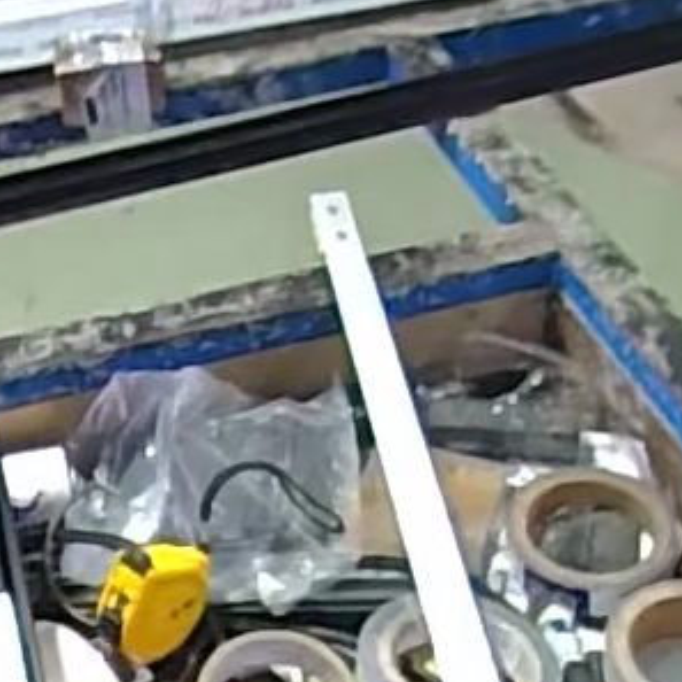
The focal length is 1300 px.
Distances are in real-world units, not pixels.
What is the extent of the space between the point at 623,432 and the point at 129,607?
37.4 centimetres

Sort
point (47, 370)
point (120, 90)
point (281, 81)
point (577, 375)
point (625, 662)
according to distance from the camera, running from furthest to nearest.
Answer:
point (281, 81)
point (120, 90)
point (577, 375)
point (47, 370)
point (625, 662)

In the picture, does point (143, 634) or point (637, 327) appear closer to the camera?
point (143, 634)

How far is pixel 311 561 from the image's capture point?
2.636ft

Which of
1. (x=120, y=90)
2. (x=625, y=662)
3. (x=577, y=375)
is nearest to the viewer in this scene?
(x=625, y=662)

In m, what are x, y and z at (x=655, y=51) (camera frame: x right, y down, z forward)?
(0.272, -0.252, 1.151)

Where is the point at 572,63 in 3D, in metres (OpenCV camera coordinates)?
(0.199, -0.240, 1.134)

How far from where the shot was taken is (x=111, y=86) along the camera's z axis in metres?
1.043

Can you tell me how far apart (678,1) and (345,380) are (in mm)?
628

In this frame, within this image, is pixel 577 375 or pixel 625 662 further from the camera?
pixel 577 375

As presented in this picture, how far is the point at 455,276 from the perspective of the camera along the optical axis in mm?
924

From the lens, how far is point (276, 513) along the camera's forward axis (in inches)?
32.44

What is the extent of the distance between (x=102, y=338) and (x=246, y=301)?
0.337ft

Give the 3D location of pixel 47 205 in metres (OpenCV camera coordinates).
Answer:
(-0.220, -0.101, 0.957)

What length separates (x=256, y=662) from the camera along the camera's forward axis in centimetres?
75.2

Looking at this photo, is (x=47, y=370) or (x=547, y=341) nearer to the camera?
(x=47, y=370)

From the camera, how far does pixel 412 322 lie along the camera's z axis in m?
0.940

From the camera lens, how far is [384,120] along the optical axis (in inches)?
42.56

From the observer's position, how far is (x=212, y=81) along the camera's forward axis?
1.154 metres

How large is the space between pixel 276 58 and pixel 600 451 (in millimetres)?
476

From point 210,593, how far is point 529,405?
0.270 m

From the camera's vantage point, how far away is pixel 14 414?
0.844 meters

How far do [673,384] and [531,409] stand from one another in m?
0.114
